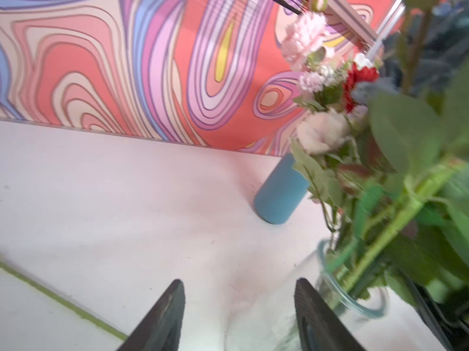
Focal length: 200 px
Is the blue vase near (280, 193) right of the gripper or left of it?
Right.
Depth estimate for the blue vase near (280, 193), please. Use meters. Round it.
Approx. 0.44 m.
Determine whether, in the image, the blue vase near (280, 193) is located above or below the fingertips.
Above.
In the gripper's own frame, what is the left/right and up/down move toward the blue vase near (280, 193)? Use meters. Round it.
Right by 0.09 m; down by 0.14 m.
